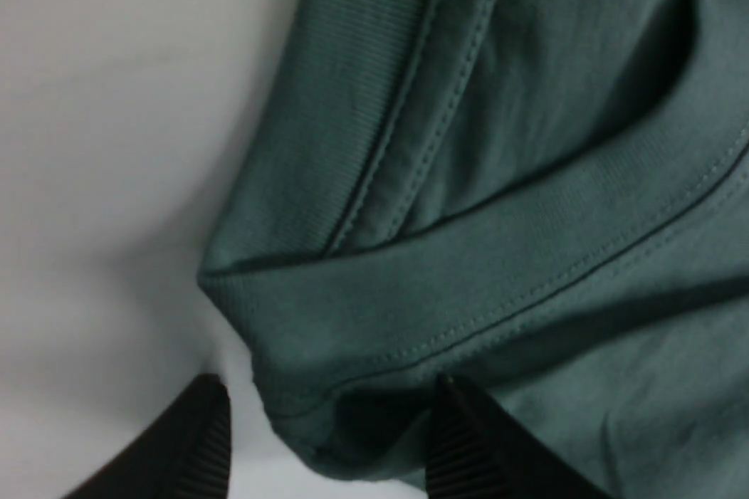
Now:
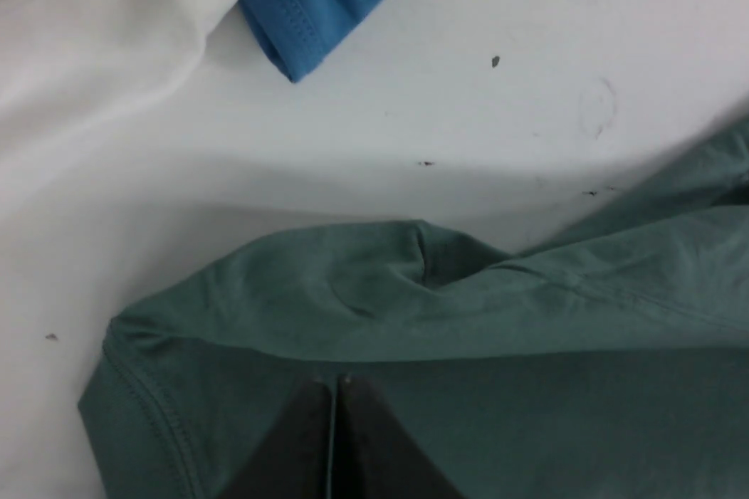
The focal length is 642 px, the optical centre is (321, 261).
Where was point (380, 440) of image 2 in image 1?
on the gripper
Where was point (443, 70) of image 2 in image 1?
out of view
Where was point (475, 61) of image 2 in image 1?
out of view
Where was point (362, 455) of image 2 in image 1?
on the gripper
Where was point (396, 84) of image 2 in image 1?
out of view
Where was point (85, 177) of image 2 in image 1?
out of view
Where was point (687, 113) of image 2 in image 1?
out of view
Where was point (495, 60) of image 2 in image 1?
out of view
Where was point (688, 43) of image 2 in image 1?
out of view
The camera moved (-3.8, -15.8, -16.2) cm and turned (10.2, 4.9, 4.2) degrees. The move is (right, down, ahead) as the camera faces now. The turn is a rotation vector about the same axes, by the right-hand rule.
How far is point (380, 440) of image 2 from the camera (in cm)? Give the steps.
In image 1: it moves with the camera, so can't triangulate
Estimated depth: about 9.0 cm
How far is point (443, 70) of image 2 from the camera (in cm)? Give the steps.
In image 1: out of view, so can't triangulate
Estimated depth: about 23.8 cm
